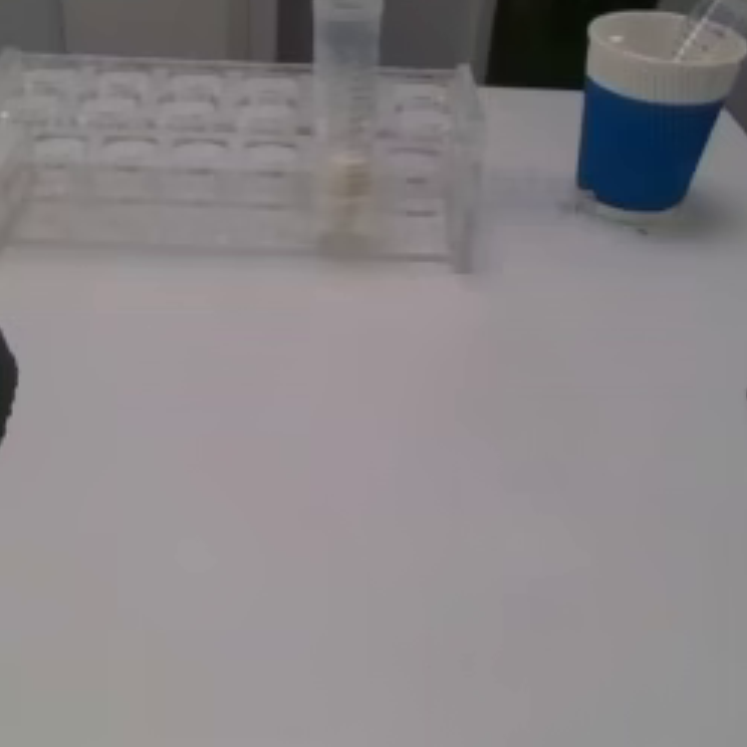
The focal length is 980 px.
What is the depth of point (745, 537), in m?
0.344
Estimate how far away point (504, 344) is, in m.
0.431
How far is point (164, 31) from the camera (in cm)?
119.6
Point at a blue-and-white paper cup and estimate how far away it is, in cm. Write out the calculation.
Location: (655, 97)
Edge pixels: (655, 210), (670, 12)
Span in pixels = sqrt((670 - 655)**2 + (210 - 12)**2) = 199 px
True span ~ 10.3 cm
Depth = focal length * true span / span in pixels = 980 * 10.3 / 199 = 50.7 cm
